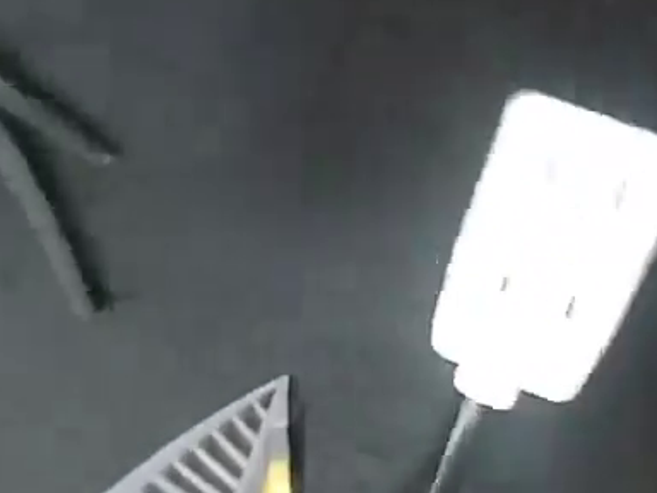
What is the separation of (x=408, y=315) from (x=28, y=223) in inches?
3.39

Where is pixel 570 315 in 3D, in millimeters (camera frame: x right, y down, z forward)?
(49, 14, 156)

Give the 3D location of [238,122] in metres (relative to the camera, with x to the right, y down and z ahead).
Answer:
(-0.018, -0.025, 0.161)

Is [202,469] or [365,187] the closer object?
[202,469]

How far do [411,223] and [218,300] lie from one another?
0.150 ft

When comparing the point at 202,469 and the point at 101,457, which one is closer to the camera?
the point at 202,469

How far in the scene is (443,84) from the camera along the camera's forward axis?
15.2cm

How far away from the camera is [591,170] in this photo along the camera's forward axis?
15.0cm

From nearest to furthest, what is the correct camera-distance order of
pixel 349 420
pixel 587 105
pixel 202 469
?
1. pixel 202 469
2. pixel 587 105
3. pixel 349 420

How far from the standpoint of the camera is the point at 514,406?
162 millimetres

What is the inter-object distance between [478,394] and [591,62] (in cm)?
6.9

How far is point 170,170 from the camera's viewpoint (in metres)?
0.165

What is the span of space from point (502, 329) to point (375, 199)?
0.122 feet

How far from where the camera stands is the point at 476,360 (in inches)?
6.33

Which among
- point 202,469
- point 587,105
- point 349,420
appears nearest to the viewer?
point 202,469

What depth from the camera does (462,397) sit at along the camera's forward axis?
0.164m

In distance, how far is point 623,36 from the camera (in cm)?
14.5

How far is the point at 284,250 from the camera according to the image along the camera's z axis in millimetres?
165

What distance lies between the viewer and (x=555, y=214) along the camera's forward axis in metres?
0.152

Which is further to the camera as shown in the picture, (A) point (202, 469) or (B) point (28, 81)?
(B) point (28, 81)

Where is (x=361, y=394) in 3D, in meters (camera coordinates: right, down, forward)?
(0.007, 0.032, 0.168)

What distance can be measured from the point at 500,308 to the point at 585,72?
4.8 cm

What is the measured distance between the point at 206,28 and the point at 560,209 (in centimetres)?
7.9
